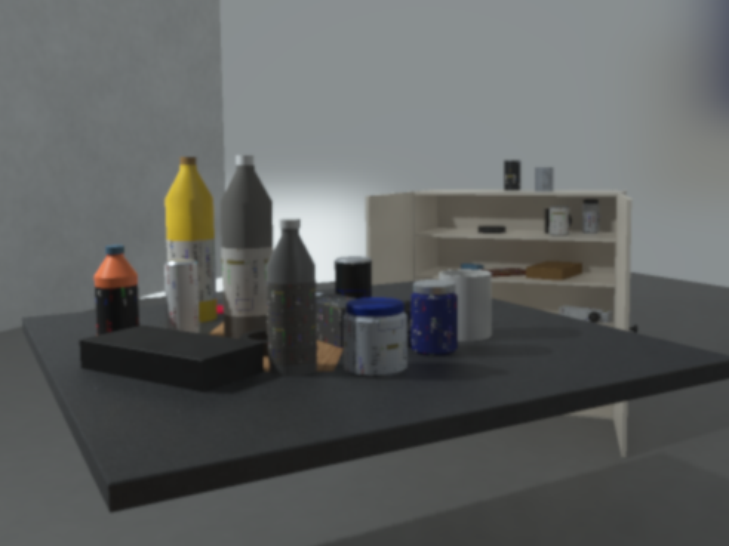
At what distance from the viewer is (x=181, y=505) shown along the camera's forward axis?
7.499ft

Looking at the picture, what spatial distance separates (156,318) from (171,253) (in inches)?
5.59

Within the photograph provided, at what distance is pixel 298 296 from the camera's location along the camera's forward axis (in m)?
1.12

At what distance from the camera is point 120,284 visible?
4.423 ft

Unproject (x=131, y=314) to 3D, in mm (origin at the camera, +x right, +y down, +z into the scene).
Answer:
(-387, 69, 1365)

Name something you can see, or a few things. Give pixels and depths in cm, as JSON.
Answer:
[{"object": "can", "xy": [353, 277], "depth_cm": 155.6}, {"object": "bottle", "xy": [245, 250], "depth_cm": 135.6}]

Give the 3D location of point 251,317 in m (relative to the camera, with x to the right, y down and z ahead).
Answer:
(-0.191, 0.075, 1.372)

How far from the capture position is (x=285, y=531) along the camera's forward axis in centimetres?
210.1

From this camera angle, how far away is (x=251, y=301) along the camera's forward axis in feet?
4.49

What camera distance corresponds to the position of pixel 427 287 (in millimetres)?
1219

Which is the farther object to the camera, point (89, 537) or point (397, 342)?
point (89, 537)

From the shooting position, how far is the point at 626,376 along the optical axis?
3.588ft

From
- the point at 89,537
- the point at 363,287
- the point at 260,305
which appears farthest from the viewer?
the point at 89,537

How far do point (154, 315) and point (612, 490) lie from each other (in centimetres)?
142.0

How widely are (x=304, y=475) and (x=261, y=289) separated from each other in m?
1.24

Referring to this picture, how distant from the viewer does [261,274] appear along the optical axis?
137.0cm

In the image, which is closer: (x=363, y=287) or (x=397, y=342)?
(x=397, y=342)

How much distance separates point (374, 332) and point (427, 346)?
153mm
